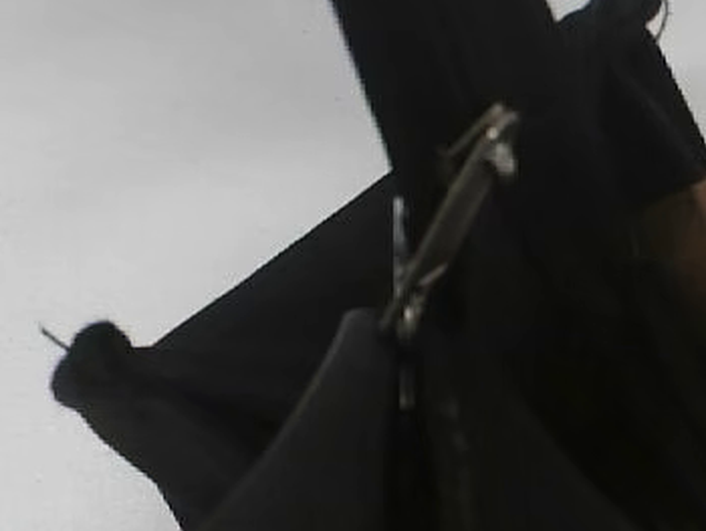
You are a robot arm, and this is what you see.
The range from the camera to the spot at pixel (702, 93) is 338 millimetres.
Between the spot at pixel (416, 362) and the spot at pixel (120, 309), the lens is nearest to the spot at pixel (416, 362).
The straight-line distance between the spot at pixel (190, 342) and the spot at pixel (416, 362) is 224 millimetres.
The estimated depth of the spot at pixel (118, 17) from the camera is 348 millimetres.
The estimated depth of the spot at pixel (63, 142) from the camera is 343 millimetres.
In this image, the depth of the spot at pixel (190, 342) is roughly 324 millimetres.
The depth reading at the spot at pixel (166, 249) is 337 millimetres.
